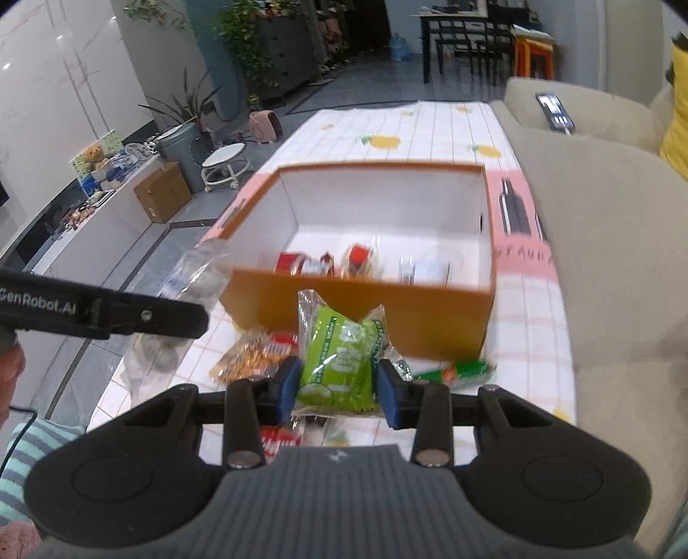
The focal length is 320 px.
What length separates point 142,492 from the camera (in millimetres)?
41

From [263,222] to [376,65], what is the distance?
433.7cm

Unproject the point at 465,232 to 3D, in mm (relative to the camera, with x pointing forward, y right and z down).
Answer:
(433, 181, -84)

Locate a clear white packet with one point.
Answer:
[426,269]

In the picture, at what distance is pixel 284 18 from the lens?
2457 millimetres

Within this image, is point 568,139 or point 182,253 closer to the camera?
point 568,139

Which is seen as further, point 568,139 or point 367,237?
point 568,139

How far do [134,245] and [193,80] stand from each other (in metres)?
1.47

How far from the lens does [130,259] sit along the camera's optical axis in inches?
56.30

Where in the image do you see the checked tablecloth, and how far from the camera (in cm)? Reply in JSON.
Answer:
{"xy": [430, 133], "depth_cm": 70.7}

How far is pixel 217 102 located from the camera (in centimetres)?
233.3

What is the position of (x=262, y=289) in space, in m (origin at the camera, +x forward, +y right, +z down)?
(0.315, -0.077, -0.001)

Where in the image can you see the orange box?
(357,312)

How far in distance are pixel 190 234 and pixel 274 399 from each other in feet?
5.03

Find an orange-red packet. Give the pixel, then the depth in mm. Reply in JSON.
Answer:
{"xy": [359, 258], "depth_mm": 385}

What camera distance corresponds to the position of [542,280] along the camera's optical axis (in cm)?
35.6

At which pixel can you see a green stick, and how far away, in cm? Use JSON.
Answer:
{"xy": [456, 370], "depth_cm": 28.7}

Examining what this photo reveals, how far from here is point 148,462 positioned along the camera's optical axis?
0.162 feet

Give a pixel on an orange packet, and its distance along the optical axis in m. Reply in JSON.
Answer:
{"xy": [247, 357], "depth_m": 0.346}

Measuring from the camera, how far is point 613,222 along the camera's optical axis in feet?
1.29

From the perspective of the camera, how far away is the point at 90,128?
1289 mm

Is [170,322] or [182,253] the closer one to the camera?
[170,322]

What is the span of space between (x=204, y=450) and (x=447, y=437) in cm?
31.9
